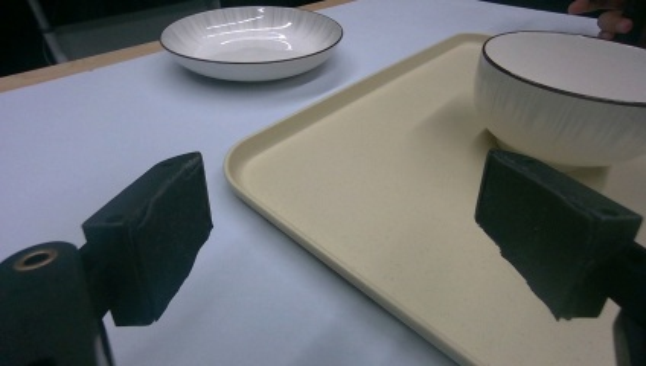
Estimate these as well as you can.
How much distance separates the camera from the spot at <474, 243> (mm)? 171 millimeters
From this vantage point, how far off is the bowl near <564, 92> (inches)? 6.4 inches
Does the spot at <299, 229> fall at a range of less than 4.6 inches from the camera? no
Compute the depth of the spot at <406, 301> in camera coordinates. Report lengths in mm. 146 millimeters
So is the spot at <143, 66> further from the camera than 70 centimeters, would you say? no
